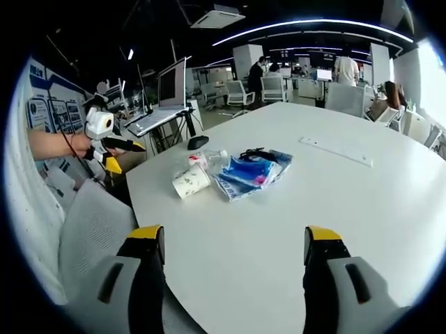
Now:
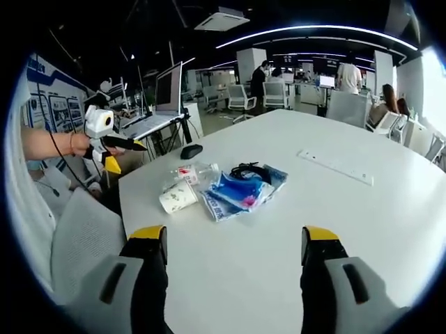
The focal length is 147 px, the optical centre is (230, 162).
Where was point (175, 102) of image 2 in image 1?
[180, 96]
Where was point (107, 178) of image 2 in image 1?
[111, 176]
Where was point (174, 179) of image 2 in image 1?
[185, 166]
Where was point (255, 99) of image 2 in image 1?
[253, 94]
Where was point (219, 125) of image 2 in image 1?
[218, 121]
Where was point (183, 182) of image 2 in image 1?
[196, 167]
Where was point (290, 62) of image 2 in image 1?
[287, 57]
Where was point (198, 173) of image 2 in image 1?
[208, 159]
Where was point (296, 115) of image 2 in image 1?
[295, 107]
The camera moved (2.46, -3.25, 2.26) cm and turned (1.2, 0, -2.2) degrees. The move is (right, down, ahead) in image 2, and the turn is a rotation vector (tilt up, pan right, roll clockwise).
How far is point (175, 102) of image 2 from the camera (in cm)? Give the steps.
Same point in image 1: (180, 96)
Lens distortion: too large to triangulate
Estimated depth ~ 57.7 cm
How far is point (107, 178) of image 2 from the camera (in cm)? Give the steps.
Same point in image 1: (111, 176)
Lens distortion: too large to triangulate
Estimated depth ~ 98.7 cm
